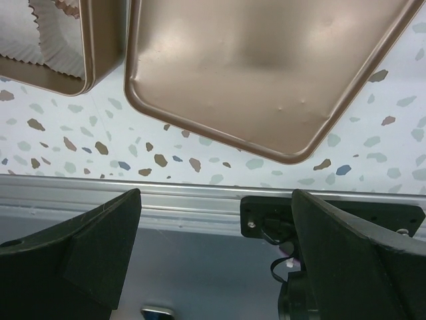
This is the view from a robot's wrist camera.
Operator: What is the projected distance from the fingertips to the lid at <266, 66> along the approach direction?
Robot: About 0.118 metres.
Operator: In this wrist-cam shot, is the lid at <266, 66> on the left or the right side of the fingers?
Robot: Right, as far as I can tell.
